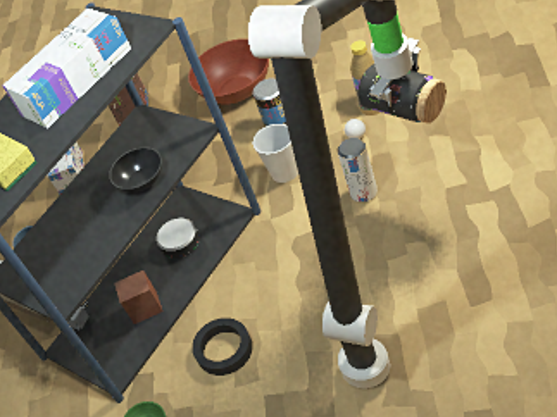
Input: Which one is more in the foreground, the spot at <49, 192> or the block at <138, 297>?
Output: the block at <138, 297>
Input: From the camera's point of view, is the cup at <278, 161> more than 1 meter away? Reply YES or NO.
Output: YES
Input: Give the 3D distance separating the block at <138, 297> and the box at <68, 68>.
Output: roughly 0.50 meters
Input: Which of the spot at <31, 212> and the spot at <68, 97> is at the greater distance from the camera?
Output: the spot at <31, 212>
